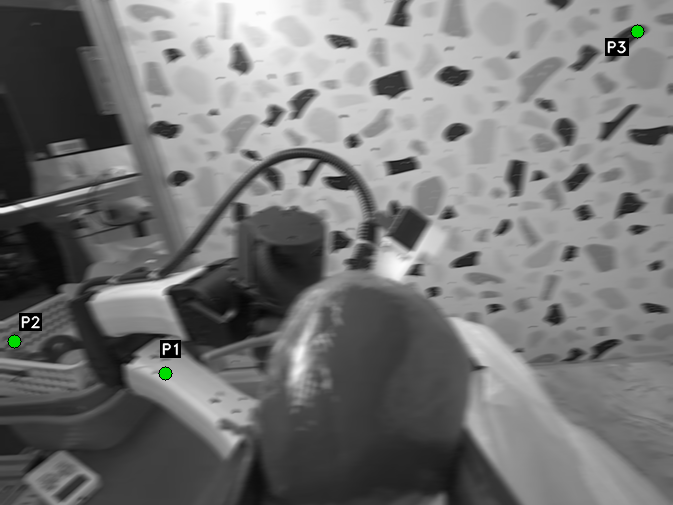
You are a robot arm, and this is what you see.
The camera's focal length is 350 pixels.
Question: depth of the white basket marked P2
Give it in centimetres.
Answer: 67.8 centimeters

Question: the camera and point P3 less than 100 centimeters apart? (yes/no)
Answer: yes

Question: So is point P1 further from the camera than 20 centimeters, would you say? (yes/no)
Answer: yes

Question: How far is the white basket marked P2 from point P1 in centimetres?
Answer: 45.2 centimeters

